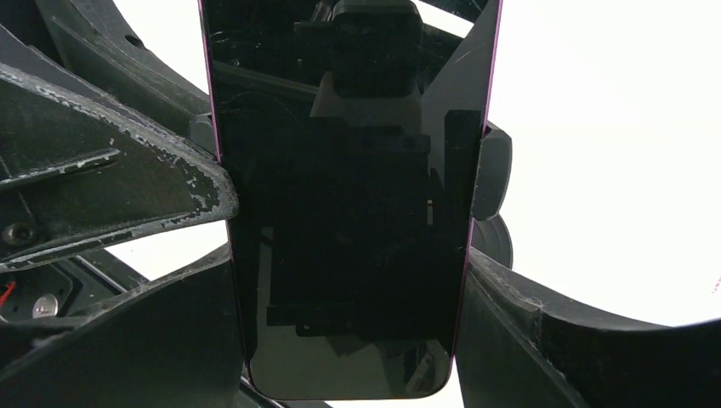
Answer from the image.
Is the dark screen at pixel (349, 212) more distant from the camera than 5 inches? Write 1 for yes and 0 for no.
0
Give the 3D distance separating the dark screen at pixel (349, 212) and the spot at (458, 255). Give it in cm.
3.3 centimetres or so.
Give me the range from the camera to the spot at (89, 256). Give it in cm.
37.5 centimetres, roughly.
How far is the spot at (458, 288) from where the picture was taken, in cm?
Estimated at 10.5 centimetres.
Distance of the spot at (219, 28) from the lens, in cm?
Approximately 8.4 centimetres.
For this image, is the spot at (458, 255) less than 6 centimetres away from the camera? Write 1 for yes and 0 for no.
0
